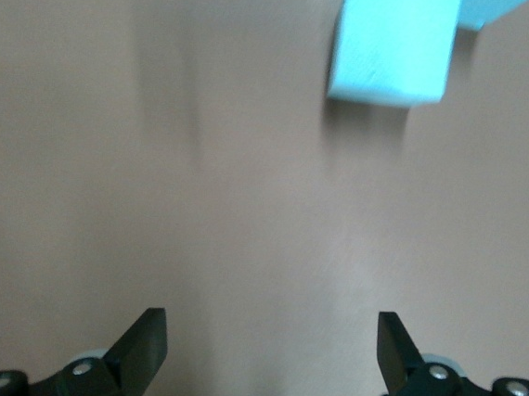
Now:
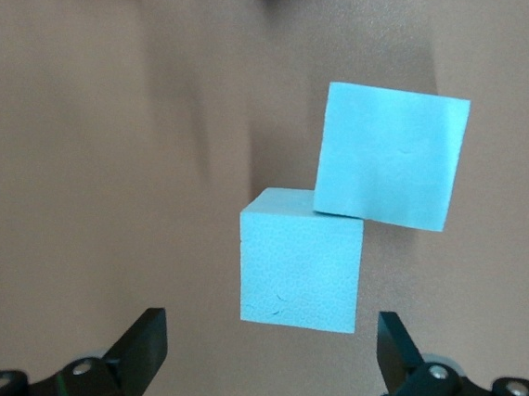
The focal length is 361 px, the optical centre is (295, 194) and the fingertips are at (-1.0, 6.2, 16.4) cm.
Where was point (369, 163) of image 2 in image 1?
out of view
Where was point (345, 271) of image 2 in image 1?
[442, 31]
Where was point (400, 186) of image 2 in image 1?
out of view
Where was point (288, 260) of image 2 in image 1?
[389, 18]
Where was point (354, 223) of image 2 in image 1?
out of view
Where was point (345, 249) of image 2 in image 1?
[444, 10]
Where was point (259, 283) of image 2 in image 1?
[359, 41]
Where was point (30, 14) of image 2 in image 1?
out of view
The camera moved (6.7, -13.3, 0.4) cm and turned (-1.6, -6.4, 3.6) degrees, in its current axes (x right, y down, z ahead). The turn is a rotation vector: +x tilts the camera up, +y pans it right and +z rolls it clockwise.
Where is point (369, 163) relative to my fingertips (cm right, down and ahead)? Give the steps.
In image 1: out of view, so can't triangulate
Estimated depth ≈ 16.2 cm
Right of the camera = (x − centre x) × depth / focal length = (369 − 295) × 16.2 / 361 = 3.3 cm
Down from the camera = (y − centre y) × depth / focal length = (163 − 194) × 16.2 / 361 = -1.4 cm
From the fingertips = (right, down, depth) − fingertips = (3.3, -1.4, 16.2) − (-1.0, 6.2, 16.4) = (4.3, -7.6, -0.2) cm
Between the fingers? no
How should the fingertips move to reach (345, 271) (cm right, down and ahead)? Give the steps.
In image 1: (442, 31)
Lens distortion: small
With the camera's turn undone = (442, 31) rotated by (1.6, 6.4, -3.6) degrees = (482, -1)
Parallax in y = -1 − 271 = -272 px
Pixels from centre = -1 − 194 = -195 px
Depth = (focal length × move down − pixels from centre × move ahead) / parallax = (361 × (-13.3) − (-195) × 0.4) / (-272) = (-4801.3 − (-78)) / (-272) = -4723.3 / (-272) = 17.4 cm
Right of the camera = (x − centre x) × depth / focal length = (345 − 295) × 17.4 / 361 = 2.4 cm
Down from the camera = (y − centre y) × depth / focal length = (271 − 194) × 17.4 / 361 = 3.7 cm
From the fingertips = (right, down, depth) − fingertips = (2.4, 3.7, 17.4) − (-1.0, 6.2, 16.4) = (3.4, -2.5, 1.0) cm
Between the fingers? no
